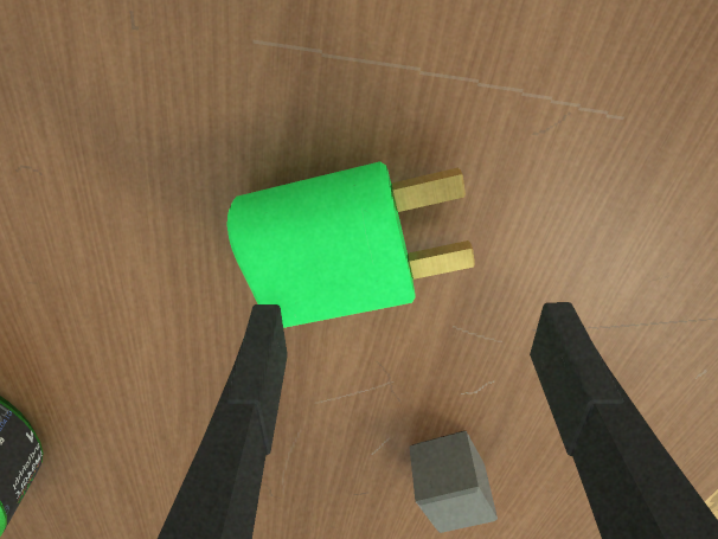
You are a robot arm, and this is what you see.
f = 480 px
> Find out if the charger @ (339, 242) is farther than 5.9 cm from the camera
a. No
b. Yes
b
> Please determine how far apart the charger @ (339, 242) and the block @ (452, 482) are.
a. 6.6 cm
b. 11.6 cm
b
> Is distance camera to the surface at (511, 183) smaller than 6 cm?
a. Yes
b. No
b
